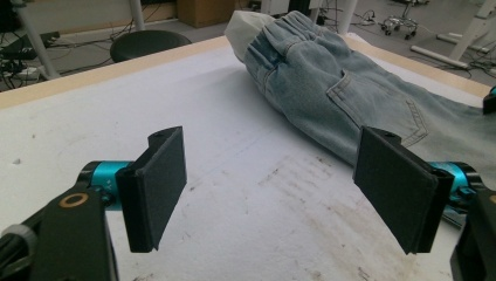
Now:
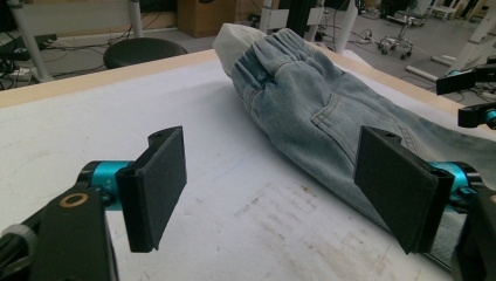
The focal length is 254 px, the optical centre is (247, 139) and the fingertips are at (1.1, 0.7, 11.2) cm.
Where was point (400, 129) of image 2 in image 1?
[408, 104]
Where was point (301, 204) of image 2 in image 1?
[317, 173]
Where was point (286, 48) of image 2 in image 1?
[295, 29]
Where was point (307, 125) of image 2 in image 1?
[320, 100]
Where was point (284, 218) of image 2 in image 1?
[303, 185]
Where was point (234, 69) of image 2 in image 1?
[247, 53]
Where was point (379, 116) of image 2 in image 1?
[388, 92]
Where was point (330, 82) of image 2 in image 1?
[340, 60]
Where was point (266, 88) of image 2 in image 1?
[278, 68]
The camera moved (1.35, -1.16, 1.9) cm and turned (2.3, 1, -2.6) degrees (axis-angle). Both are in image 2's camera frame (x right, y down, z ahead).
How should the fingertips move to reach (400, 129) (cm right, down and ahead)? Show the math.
Same point in image 1: (408, 104)
Lens distortion: small
Corrected for the turn = (408, 104) rotated by (-2.3, -1, 2.6) degrees = (402, 122)
Shift in y = 122 - 129 = -7 px, too small to triangulate
Depth: about 28.6 cm
Right of the camera: about 17.4 cm
Down from the camera: about -1.1 cm
From the fingertips = (right, down, depth) - fingertips = (17.4, -1.1, 28.6) - (1.1, 0.7, 11.2) = (16.3, -1.8, 17.4) cm
If I closed now, would that point be between the fingertips? no
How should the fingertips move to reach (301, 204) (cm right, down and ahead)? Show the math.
Same point in image 1: (317, 173)
Lens distortion: small
Corrected for the turn = (317, 173) rotated by (-2.3, -1, 2.6) degrees = (311, 186)
Shift in y = 186 - 204 = -18 px
Pixels from centre = 186 - 139 = 47 px
Depth = (focal length * move down - pixels from centre * move ahead) / shift = (254 * (-1.16) - 47 * 1.9) / (-18) = (-294.64 - 89.3) / (-18) = -383.94 / (-18) = 21.3 cm
Right of the camera = (x - centre x) * depth / focal length = (301 - 247) * 21.3 / 254 = 4.5 cm
Down from the camera = (y - centre y) * depth / focal length = (204 - 139) * 21.3 / 254 = 5.5 cm
From the fingertips = (right, down, depth) - fingertips = (4.5, 5.5, 21.3) - (1.1, 0.7, 11.2) = (3.4, 4.8, 10.1) cm
If I closed now, would that point be between the fingertips? no
